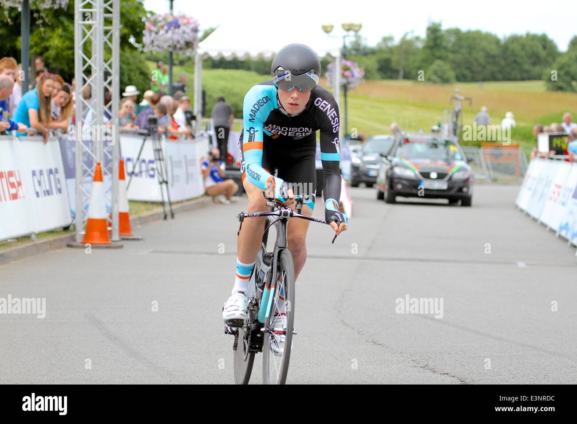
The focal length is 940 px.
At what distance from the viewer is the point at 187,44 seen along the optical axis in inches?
1043

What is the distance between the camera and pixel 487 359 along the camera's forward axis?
6.70 meters

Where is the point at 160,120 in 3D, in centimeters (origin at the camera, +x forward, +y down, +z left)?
(1953, -190, 266)

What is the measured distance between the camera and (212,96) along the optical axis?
6419 cm

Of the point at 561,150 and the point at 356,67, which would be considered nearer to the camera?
the point at 561,150

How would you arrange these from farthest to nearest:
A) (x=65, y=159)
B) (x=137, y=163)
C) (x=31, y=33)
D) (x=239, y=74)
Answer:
(x=239, y=74)
(x=31, y=33)
(x=137, y=163)
(x=65, y=159)

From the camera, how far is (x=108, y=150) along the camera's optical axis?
13977mm

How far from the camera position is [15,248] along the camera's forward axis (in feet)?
38.3

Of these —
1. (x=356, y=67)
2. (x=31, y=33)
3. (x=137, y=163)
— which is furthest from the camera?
(x=356, y=67)

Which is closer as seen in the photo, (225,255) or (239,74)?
(225,255)

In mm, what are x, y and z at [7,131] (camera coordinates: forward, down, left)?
(12328, -1054, 3680)

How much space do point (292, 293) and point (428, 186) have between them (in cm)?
1984

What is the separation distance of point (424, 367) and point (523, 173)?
35.6 metres

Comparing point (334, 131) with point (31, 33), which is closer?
point (334, 131)

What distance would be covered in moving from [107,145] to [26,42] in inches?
99.3

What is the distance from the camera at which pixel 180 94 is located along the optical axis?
2364 centimetres

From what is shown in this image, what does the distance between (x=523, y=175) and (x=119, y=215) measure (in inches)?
1155

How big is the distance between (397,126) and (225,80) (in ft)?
129

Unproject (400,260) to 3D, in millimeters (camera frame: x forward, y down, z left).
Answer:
(13008, 665, -1542)

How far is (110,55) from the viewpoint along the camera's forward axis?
21703 mm

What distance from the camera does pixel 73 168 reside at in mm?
14180

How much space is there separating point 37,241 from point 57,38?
1046cm

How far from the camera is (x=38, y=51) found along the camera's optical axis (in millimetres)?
22297
